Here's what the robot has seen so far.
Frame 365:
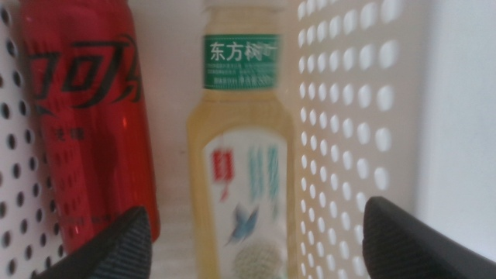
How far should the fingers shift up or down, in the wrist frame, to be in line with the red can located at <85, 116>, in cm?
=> up by 2.2
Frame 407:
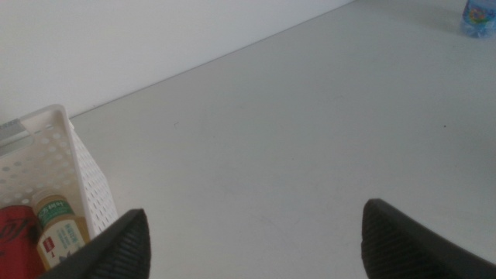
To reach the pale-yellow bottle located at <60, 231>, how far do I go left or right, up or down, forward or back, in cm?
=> left by 21.6, down by 16.8, forward by 23.6
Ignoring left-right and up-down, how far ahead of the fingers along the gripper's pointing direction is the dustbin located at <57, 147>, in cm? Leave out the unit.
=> 32.6
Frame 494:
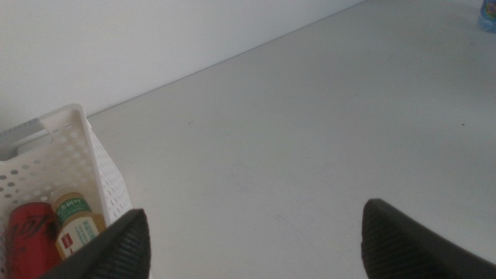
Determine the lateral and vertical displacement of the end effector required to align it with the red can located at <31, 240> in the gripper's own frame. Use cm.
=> left by 25.8, down by 18.7
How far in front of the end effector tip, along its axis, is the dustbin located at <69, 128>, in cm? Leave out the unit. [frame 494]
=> 32.3
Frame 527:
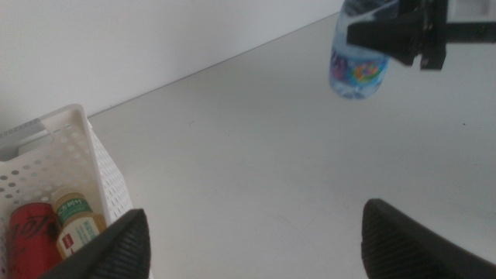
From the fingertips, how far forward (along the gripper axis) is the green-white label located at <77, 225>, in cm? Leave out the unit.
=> 24.8
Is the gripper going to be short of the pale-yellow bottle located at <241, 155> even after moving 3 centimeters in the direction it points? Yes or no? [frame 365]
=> yes
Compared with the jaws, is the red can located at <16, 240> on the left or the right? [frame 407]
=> left
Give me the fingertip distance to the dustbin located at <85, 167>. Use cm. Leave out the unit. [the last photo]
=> 44.6
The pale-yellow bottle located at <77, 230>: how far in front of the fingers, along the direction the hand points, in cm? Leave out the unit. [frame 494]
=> 24.3
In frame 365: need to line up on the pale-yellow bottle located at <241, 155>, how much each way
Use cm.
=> left by 0.7, up by 0.3
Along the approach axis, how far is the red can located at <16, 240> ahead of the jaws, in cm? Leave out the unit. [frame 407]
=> 24.1
